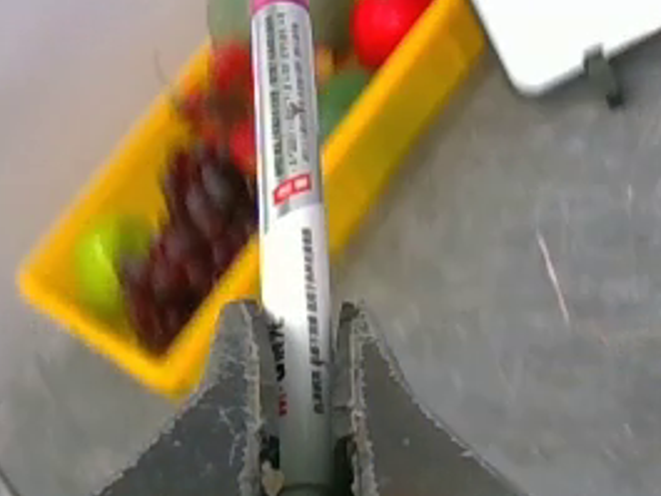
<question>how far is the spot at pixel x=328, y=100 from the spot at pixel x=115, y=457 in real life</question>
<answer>29 cm</answer>
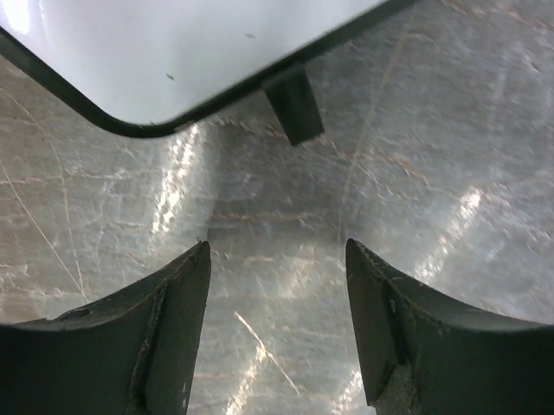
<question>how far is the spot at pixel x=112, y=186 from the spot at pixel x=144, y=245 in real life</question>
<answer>3 cm</answer>
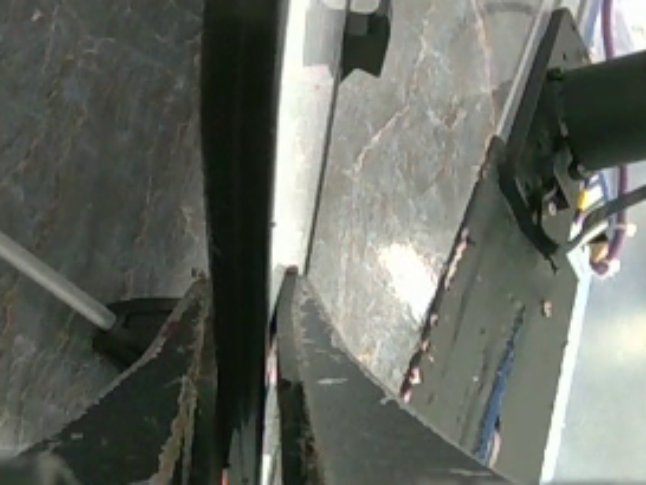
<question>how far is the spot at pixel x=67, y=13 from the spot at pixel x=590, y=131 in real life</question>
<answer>36 cm</answer>
